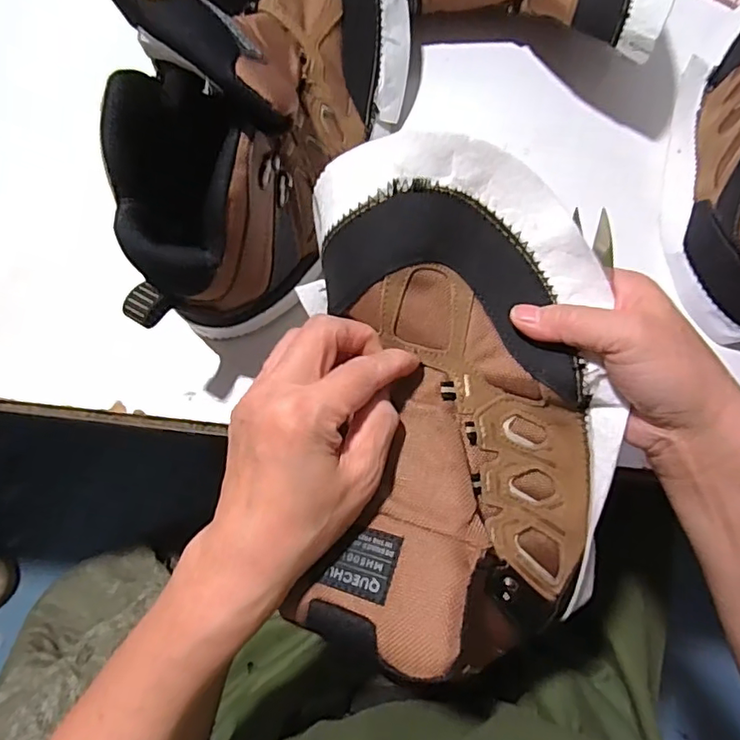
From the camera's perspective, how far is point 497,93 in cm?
44.2

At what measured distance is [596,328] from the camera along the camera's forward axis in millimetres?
251

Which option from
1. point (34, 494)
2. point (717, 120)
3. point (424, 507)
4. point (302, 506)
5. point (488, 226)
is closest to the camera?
point (302, 506)

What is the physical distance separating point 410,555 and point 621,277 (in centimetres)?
16.8

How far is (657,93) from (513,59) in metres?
0.122

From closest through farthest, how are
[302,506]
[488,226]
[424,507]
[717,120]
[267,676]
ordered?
[302,506] → [424,507] → [488,226] → [717,120] → [267,676]

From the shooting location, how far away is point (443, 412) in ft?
0.896

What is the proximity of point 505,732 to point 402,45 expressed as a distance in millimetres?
441

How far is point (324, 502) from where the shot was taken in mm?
229

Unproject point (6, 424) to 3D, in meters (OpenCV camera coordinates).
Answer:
(-0.747, 0.112, 1.132)

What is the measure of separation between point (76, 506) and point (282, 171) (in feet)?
3.640

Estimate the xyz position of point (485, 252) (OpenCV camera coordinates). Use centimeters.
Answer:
(5.9, -5.9, 28.0)

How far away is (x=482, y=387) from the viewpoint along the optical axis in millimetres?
279

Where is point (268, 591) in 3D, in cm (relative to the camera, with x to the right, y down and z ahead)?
(-4.3, 9.4, 23.3)

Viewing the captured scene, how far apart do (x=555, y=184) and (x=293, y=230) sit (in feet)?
0.709

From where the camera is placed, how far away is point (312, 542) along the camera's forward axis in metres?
0.232

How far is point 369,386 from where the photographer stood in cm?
24.3

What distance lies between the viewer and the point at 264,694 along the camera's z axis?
0.443 metres

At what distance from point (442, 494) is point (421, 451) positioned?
0.023 meters

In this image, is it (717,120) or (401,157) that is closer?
(401,157)

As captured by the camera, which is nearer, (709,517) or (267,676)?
(709,517)

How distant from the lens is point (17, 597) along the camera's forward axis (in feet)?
3.512

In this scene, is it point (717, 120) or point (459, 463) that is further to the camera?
point (717, 120)
